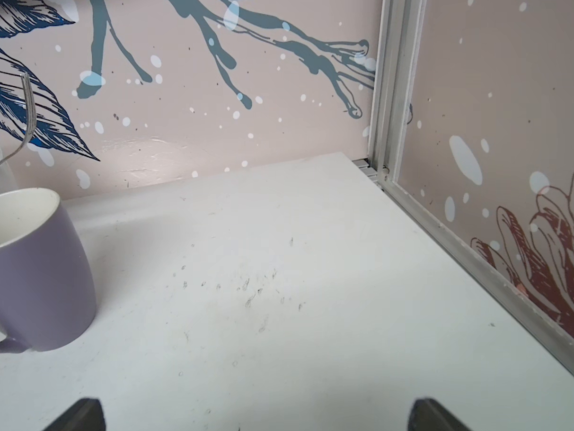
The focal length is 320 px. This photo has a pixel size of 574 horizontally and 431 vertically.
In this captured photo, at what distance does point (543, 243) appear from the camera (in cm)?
32.9

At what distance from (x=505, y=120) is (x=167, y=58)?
16.14 inches

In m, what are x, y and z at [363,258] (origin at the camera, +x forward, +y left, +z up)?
(0.327, -0.074, -0.041)

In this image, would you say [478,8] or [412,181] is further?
[412,181]

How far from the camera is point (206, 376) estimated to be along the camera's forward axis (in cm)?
22.3

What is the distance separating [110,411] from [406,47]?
1.708 feet

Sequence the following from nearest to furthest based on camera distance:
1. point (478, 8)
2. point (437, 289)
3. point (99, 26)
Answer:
point (437, 289)
point (478, 8)
point (99, 26)

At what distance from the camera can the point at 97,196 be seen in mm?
448

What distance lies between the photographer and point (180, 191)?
17.74 inches

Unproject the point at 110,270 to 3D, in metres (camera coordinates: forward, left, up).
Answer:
(0.316, 0.187, -0.054)

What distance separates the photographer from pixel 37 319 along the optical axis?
213mm

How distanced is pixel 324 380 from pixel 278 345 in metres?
0.042

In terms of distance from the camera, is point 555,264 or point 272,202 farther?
point 272,202

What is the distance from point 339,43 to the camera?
0.496 m

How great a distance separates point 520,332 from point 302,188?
0.271 meters

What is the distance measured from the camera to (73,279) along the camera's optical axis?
229 mm

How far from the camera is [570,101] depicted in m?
0.295
